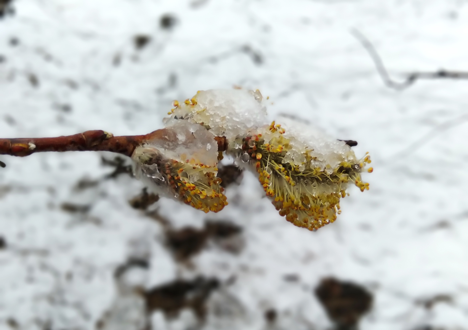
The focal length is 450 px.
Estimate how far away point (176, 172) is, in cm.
8.9
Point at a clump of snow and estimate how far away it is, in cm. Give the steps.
Position in the image: (223, 111)
Edges: (173, 110), (265, 112)
Size in pixels = sqrt((265 - 173)^2 + (112 - 110)^2) = 92 px
Physical size: about 1.9 cm
Distance = focal length * physical size / size in pixels = 450 * 1.9 / 92 = 9.3 cm
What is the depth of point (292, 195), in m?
0.091
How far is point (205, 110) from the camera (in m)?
0.091
